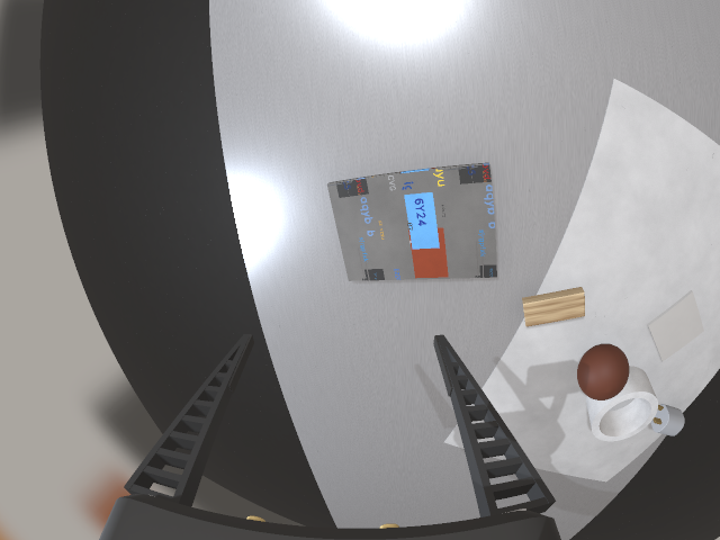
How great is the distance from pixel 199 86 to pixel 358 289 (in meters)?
1.557

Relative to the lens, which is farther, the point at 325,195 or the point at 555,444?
the point at 555,444

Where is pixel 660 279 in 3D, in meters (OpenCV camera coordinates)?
(0.337, 0.011, 0.246)

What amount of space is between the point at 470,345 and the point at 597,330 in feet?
0.530

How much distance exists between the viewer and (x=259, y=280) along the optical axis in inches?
17.80

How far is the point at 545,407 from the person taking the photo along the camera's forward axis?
1.205 feet

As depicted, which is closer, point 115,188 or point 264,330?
point 264,330

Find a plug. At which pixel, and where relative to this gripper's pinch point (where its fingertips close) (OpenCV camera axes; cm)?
(667, 420), offset (43.8, 17.1, 9.3)

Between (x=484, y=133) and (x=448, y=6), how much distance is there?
0.134 metres

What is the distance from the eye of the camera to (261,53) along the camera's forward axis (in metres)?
0.307

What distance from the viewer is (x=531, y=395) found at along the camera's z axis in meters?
0.367

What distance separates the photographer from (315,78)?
11.89 inches

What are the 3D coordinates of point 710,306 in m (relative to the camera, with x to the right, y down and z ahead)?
(0.434, 0.045, 0.222)

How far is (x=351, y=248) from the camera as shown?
36.3 cm

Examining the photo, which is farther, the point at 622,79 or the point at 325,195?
the point at 325,195

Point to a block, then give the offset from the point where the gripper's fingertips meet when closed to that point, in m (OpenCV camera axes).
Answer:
[554,306], offset (0.216, 0.001, 0.127)

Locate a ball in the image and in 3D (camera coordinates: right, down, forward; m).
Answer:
[603,371], at (0.258, 0.108, 0.259)

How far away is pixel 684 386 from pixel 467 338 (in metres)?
0.362

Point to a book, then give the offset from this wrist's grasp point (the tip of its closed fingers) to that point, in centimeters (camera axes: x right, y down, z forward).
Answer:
[417, 224], offset (6.9, -8.5, 15.4)

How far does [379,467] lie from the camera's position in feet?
1.839

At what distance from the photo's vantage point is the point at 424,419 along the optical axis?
454 mm
